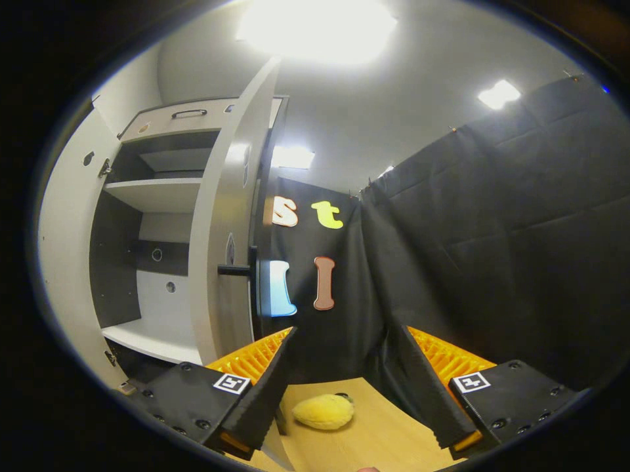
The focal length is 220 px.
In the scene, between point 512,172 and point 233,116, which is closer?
point 233,116

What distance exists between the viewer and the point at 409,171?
3.348ft

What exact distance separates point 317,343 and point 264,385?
1.030 meters

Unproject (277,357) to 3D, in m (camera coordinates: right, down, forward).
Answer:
(-0.027, 0.087, 0.112)

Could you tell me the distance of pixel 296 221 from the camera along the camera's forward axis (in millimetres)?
1158

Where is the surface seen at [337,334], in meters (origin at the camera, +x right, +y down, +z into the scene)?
(0.105, 0.600, 1.016)

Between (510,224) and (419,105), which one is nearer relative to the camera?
(510,224)

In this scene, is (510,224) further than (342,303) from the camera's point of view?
No

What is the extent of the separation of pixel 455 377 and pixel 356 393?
979 millimetres

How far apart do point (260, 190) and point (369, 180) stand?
4.283ft

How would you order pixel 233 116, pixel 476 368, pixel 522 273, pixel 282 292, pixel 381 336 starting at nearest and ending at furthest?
pixel 476 368 < pixel 233 116 < pixel 522 273 < pixel 282 292 < pixel 381 336

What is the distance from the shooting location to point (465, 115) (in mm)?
1066

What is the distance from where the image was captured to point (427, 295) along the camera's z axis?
32.58 inches

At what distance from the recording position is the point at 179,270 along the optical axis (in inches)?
23.97

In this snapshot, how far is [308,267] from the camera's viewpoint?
3.499 ft

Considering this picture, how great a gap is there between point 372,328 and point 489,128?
1325 mm

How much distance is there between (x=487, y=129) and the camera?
56.3 centimetres

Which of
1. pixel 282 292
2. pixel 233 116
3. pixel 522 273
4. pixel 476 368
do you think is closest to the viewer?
pixel 476 368

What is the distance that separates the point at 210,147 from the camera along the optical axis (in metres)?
0.538

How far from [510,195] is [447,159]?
39.1cm

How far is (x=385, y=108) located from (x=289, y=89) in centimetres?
69.6

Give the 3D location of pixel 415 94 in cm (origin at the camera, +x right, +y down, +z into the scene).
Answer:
(66.5, -118.2, 105.1)

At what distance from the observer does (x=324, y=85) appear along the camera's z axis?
1.072 m
